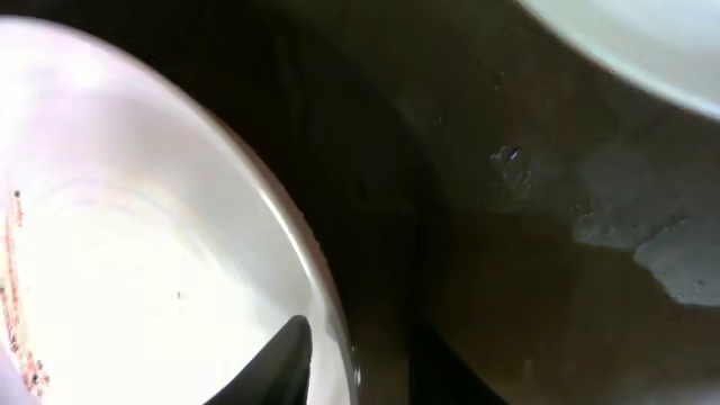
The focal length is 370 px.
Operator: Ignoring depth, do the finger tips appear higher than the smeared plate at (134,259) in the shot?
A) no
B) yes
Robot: A
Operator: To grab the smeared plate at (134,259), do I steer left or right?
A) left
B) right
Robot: A
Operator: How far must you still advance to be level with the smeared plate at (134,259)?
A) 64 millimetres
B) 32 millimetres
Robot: B
